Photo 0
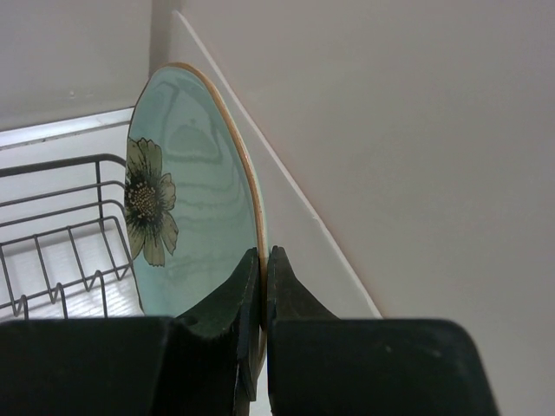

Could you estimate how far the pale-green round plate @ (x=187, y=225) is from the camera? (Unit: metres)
0.22 m
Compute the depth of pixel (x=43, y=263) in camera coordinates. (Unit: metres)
0.35 m
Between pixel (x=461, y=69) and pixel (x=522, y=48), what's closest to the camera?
pixel (x=522, y=48)
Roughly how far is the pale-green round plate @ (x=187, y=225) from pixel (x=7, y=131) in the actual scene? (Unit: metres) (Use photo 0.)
0.36 m
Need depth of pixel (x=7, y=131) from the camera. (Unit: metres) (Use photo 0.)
0.42 m
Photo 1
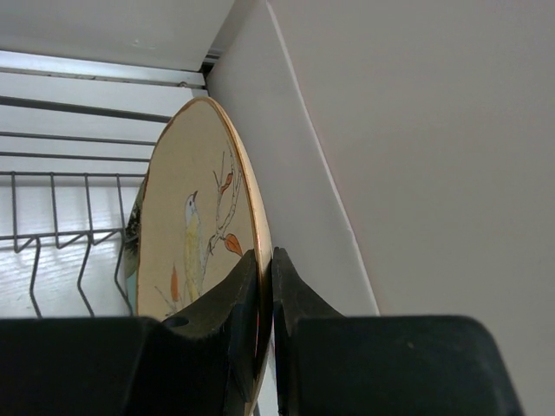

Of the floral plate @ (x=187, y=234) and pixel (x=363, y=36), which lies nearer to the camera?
the floral plate @ (x=187, y=234)
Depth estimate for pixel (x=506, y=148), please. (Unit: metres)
0.24 m
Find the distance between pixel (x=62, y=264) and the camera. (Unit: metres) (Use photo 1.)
0.33 m
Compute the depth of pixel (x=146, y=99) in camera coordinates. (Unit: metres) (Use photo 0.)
0.21 m
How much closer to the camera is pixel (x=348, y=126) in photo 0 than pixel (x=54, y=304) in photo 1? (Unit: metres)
0.06 m
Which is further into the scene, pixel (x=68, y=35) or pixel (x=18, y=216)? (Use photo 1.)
pixel (x=68, y=35)
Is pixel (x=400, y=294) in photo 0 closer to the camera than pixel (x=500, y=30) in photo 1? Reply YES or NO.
NO
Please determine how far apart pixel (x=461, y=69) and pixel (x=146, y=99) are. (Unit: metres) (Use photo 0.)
0.18 m
